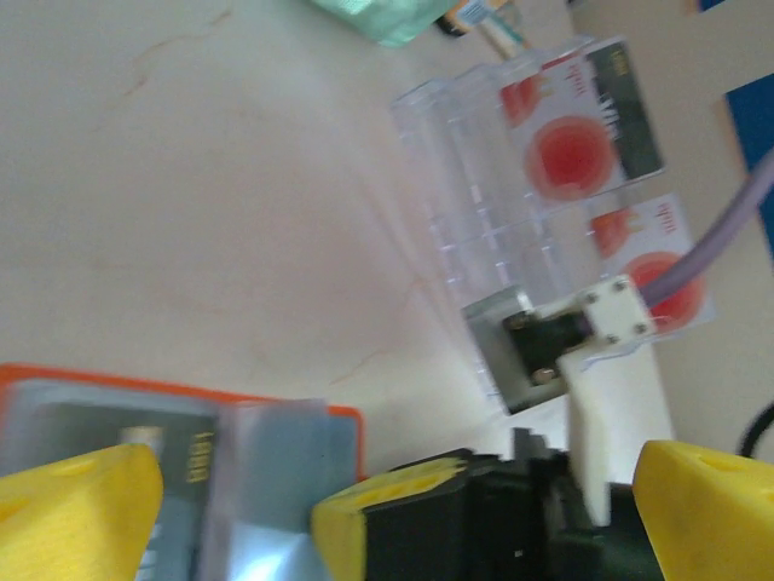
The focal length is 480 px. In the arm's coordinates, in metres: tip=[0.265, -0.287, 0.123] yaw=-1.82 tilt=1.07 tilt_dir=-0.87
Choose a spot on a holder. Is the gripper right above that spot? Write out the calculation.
Holder: at (182, 400)
Spot straight below the gripper: (181, 467)
Offset right in the image: about 0.000 m
Offset up in the image: about 0.023 m
Image right, in the arm's axes = (cos(yaw), sin(yaw)) = (cos(-1.82), sin(-1.82)) = (-0.247, -0.969)
Image up, in the arm's axes = (-sin(yaw), cos(yaw)) = (0.969, -0.247)
Move = offset right * image right + offset up * image up = 0.000 * (-0.247, -0.969) + 0.023 * (0.969, -0.247) = (0.022, -0.006) m
New position = tip + move = (0.265, -0.287) + (0.022, -0.006) = (0.287, -0.293) m
Distance to move = sqrt(0.022^2 + (-0.006)^2) = 0.023 m
Lined up (within 0.02 m)? 0.023 >= 0.02, so no
